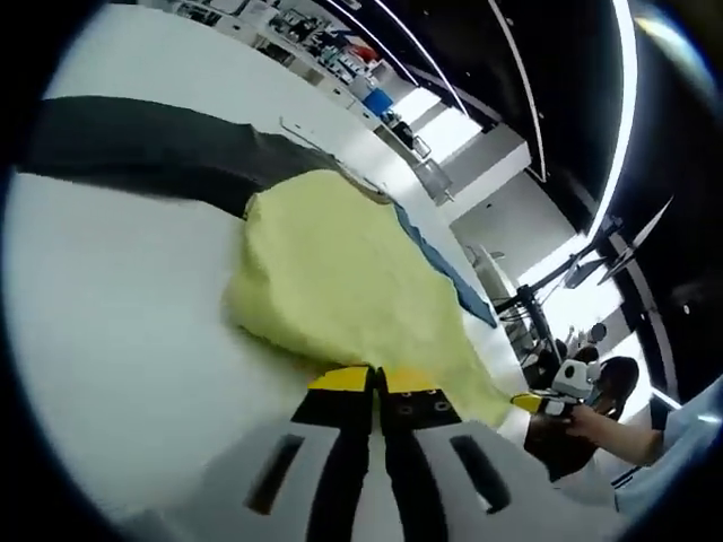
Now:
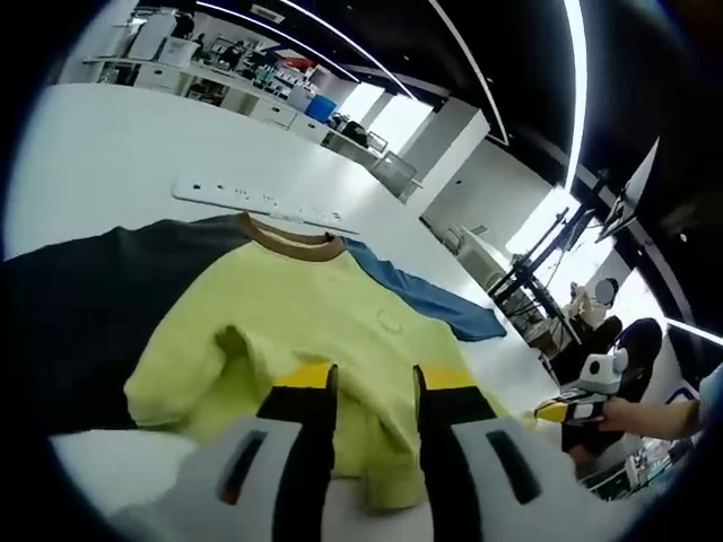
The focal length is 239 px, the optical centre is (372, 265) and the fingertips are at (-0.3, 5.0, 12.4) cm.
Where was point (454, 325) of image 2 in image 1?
[458, 289]
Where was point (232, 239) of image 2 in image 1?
[322, 163]
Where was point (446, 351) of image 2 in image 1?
[448, 307]
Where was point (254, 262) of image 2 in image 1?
[334, 182]
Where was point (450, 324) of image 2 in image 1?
[454, 285]
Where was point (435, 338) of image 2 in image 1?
[441, 285]
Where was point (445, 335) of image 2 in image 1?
[449, 287]
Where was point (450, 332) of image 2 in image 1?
[454, 289]
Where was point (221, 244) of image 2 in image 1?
[315, 163]
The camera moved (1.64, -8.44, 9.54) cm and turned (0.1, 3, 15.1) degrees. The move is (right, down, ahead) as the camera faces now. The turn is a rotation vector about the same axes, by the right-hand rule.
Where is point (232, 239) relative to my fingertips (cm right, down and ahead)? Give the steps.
In image 1: (322, 163)
Lens distortion: too large to triangulate
Estimated depth ~ 18.9 cm
Right of the camera ~ -12.7 cm
Down from the camera ~ -2.3 cm
Offset = (right, down, depth) - fingertips = (-12.7, -2.3, 18.9) - (-0.3, 5.0, 12.4) = (-12.4, -7.3, 6.5) cm
Between the fingers? no
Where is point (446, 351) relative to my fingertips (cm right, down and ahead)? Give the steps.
In image 1: (448, 307)
Lens distortion: too large to triangulate
Estimated depth ~ 26.3 cm
Right of the camera ~ 8.9 cm
Down from the camera ~ 10.4 cm
Offset = (right, down, depth) - fingertips = (8.9, 10.4, 26.3) - (-0.3, 5.0, 12.4) = (9.2, 5.4, 13.9) cm
Between the fingers? no
